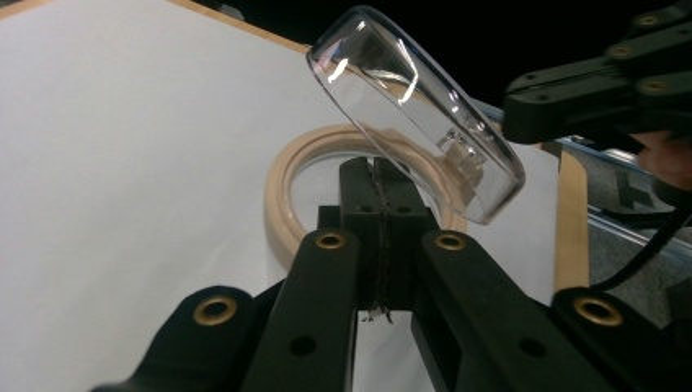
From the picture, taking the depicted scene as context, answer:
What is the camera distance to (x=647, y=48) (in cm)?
14.7

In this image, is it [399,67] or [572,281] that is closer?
[399,67]

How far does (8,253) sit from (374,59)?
0.23m

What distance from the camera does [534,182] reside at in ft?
0.99

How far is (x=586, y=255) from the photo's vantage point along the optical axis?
0.27 meters

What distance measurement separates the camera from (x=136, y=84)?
0.956 feet

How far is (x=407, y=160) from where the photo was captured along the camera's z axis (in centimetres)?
10.2

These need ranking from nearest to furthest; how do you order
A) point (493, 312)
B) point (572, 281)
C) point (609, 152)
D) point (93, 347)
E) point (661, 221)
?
1. point (493, 312)
2. point (93, 347)
3. point (572, 281)
4. point (661, 221)
5. point (609, 152)

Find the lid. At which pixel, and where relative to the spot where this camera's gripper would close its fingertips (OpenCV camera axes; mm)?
[416,110], offset (9, -25, -16)

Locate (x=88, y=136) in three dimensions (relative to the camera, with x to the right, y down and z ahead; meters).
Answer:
(-0.183, -0.043, 0.250)

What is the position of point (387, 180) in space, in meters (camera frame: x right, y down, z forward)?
(0.013, -0.005, 0.109)

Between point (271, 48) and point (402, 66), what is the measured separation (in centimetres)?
29.9

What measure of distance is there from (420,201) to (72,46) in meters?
0.36

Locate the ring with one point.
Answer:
(281, 196)

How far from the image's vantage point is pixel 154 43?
0.33 metres

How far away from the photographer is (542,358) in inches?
1.93

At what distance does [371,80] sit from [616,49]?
0.13 m

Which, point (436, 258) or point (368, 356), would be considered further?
point (368, 356)

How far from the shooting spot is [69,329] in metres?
0.17
